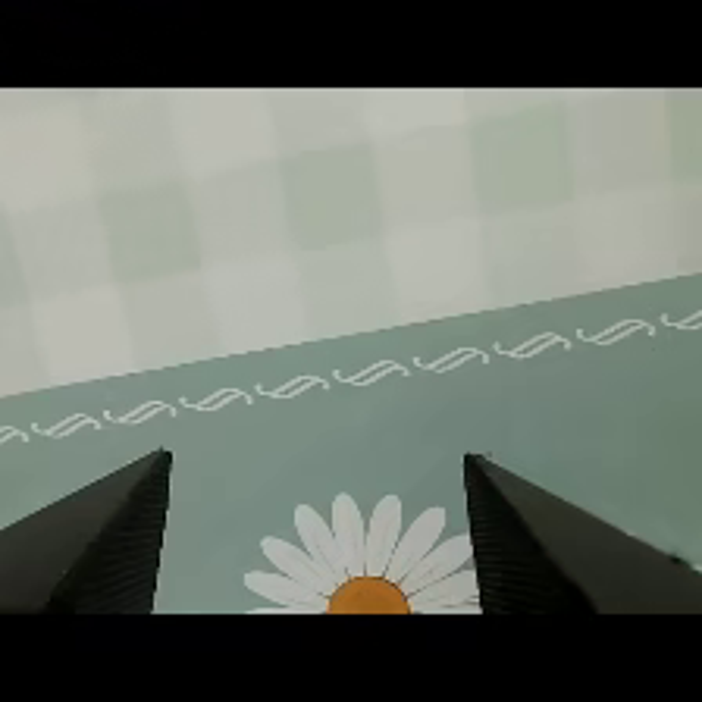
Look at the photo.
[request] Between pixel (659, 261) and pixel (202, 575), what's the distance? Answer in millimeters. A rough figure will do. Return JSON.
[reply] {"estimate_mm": 244}
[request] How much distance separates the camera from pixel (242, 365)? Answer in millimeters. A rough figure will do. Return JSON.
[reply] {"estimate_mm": 328}
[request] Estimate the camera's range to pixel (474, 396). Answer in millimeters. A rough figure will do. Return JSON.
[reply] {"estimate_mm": 326}
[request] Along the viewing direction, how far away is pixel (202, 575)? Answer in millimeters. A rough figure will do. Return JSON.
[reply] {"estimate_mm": 350}
